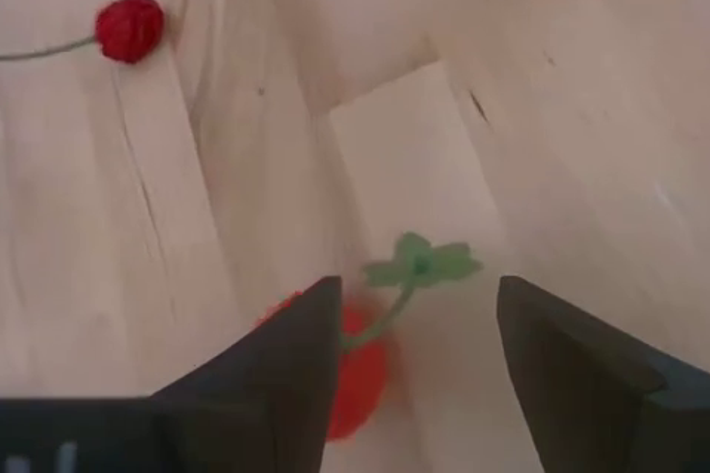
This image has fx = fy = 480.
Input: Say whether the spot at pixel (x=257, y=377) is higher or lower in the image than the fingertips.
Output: Lower.
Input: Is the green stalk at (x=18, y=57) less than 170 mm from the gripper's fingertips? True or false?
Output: False.
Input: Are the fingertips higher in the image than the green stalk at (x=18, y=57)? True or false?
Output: False.
